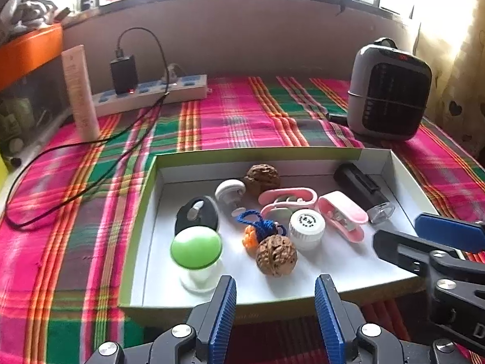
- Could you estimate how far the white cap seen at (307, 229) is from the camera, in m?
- 0.185 m
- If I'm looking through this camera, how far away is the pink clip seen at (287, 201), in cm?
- 20.3 cm
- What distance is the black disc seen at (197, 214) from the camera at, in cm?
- 18.3 cm
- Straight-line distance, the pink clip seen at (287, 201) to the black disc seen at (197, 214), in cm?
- 7.2 cm
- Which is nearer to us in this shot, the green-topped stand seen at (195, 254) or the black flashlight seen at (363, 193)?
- the green-topped stand
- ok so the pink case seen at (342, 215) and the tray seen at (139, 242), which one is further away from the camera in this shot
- the pink case
